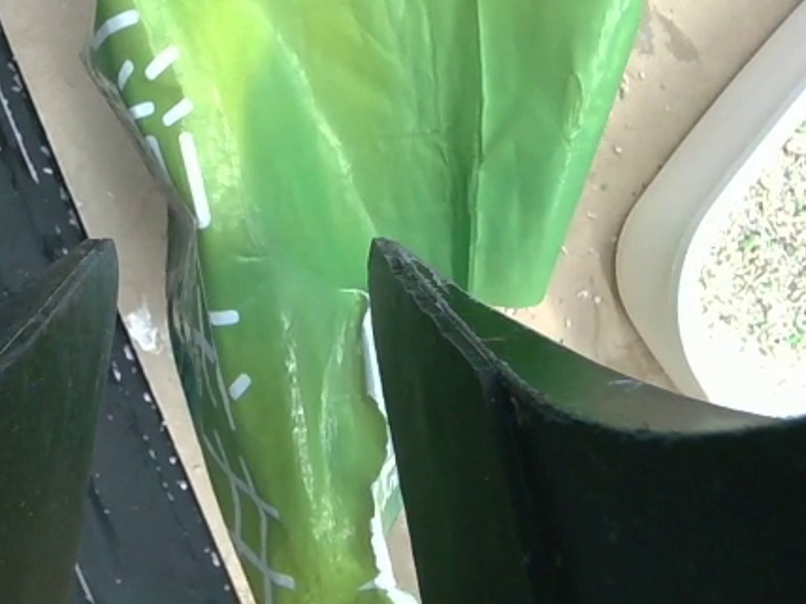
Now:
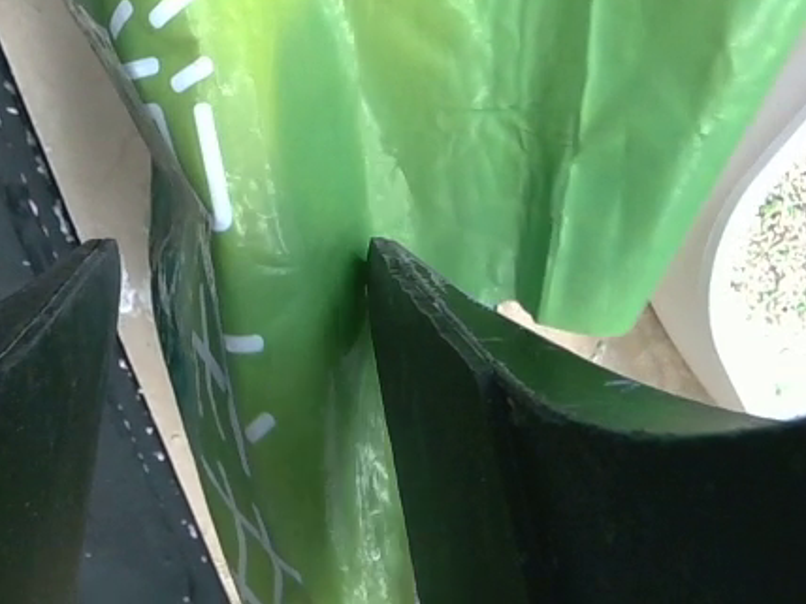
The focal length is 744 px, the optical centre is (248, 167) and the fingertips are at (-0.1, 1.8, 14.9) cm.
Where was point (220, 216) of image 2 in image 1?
[201, 216]
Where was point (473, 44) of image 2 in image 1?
[400, 85]
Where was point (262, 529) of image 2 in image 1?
[248, 479]
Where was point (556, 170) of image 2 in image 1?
[469, 177]
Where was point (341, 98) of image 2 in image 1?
[302, 131]
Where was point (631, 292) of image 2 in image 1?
[534, 267]
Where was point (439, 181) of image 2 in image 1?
[384, 191]
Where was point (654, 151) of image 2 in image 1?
[535, 155]
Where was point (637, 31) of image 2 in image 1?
[514, 65]
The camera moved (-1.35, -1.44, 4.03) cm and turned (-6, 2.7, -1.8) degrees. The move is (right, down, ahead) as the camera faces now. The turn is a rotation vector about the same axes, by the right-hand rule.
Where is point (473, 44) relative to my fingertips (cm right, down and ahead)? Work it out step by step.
Match in image 1: (400, 85)
Lens distortion: small
With the camera's turn undone = (400, 85) rotated by (6, -2.7, 1.8) degrees = (370, 10)
Shift in x = 370 - 473 = -103 px
Pixels from centre = 370 - 248 = 122 px
Depth = (focal length * move right - pixels from centre * move ahead) / shift = (744 * (-1.35) - 122 * 4.03) / (-103) = (-1004.4 - 491.66) / (-103) = -1496.06 / (-103) = 14.5 cm
Right of the camera = (x - centre x) * depth / focal length = (473 - 248) * 14.5 / 744 = 4.4 cm
Down from the camera = (y - centre y) * depth / focal length = (44 - 167) * 14.5 / 744 = -2.4 cm
From the fingertips = (right, down, depth) - fingertips = (4.4, -2.4, 14.5) - (-0.1, 1.8, 14.9) = (4.5, -4.2, -0.4) cm
Would closing now pinch that exact spot? no
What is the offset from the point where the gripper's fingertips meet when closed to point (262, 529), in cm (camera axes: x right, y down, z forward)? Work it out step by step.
Match in image 1: (248, 479)
Lens distortion: small
With the camera's turn undone = (248, 479) rotated by (6, -2.7, 1.8) degrees = (205, 391)
Shift in y = 391 - 529 = -138 px
Pixels from centre = 391 - 167 = 224 px
Depth = (focal length * move down - pixels from centre * move ahead) / shift = (744 * (-1.44) - 224 * 4.03) / (-138) = (-1071.36 - 902.72) / (-138) = -1974.08 / (-138) = 14.3 cm
Right of the camera = (x - centre x) * depth / focal length = (262 - 248) * 14.3 / 744 = 0.3 cm
Down from the camera = (y - centre y) * depth / focal length = (529 - 167) * 14.3 / 744 = 7.0 cm
From the fingertips = (right, down, depth) - fingertips = (0.3, 7.0, 14.3) - (-0.1, 1.8, 14.9) = (0.4, 5.2, -0.6) cm
Would closing now pinch that exact spot? no
